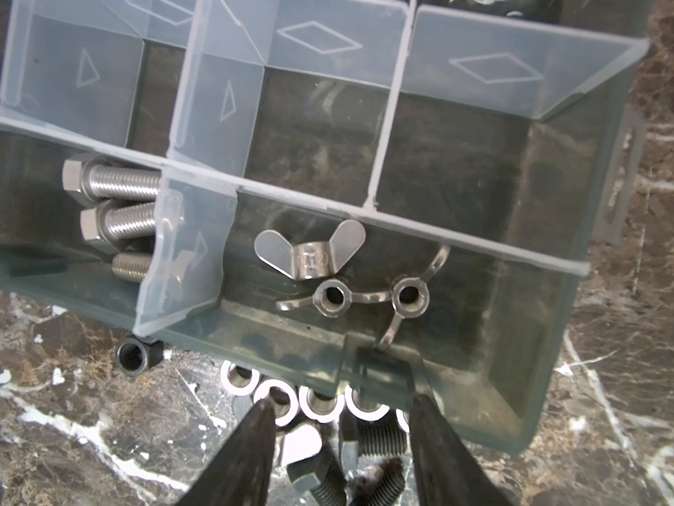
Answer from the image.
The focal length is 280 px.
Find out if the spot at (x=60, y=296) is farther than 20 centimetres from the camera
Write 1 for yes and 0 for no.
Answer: 0
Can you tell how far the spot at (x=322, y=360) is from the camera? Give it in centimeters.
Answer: About 12.6 centimetres.
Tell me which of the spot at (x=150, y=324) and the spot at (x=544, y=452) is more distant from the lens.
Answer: The spot at (x=544, y=452).
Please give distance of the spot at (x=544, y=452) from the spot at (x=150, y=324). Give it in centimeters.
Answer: About 19.5 centimetres.
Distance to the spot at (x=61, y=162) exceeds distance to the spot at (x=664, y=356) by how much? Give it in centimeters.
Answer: About 3.8 centimetres.
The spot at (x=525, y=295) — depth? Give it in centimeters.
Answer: About 11.9 centimetres.
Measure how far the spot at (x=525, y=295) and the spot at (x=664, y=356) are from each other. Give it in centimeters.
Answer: About 8.7 centimetres.
